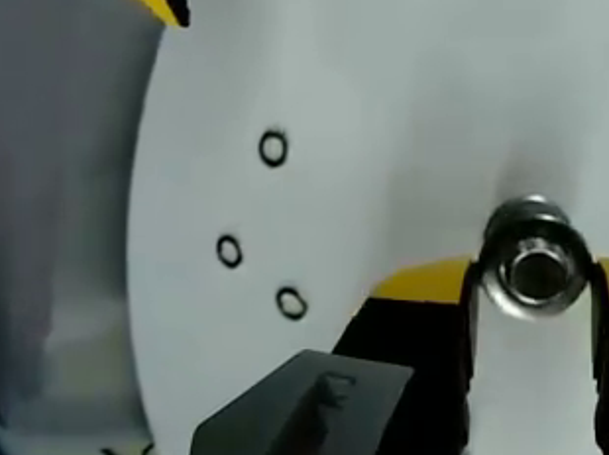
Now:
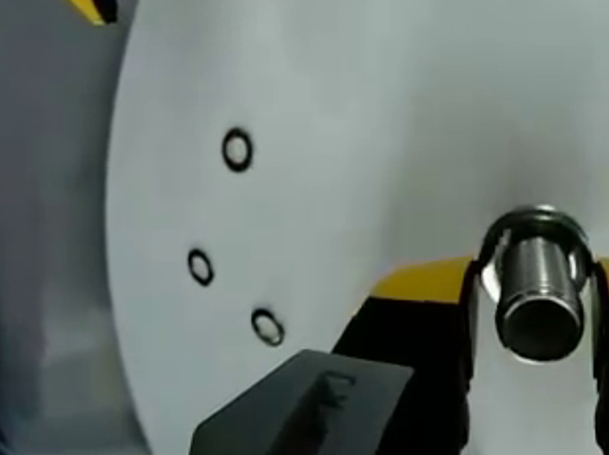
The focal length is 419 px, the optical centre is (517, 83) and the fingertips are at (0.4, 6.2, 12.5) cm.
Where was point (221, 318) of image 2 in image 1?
[245, 299]
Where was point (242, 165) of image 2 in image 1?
[277, 162]
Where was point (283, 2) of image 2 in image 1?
[314, 19]
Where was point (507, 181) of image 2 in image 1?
[508, 181]
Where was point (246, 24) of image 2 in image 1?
[279, 36]
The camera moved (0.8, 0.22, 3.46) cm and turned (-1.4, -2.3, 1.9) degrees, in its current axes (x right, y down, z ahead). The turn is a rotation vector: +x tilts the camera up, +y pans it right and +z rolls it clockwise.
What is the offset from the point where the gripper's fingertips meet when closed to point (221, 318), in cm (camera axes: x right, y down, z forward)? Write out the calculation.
In image 1: (245, 299)
Lens distortion: too large to triangulate
Depth by eye ≈ 13.6 cm
Right of the camera ≈ -14.0 cm
Down from the camera ≈ 11.1 cm
From the fingertips = (right, down, depth) - fingertips = (-14.0, 11.1, 13.6) - (0.4, 6.2, 12.5) = (-14.4, 4.9, 1.1) cm
Between the fingers? no
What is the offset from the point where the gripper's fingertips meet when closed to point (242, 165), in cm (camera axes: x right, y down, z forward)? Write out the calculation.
In image 1: (277, 162)
Lens distortion: too large to triangulate
Depth by eye ≈ 14.6 cm
Right of the camera ≈ -11.6 cm
Down from the camera ≈ 3.5 cm
From the fingertips = (right, down, depth) - fingertips = (-11.6, 3.5, 14.6) - (0.4, 6.2, 12.5) = (-12.0, -2.7, 2.1) cm
Between the fingers? no
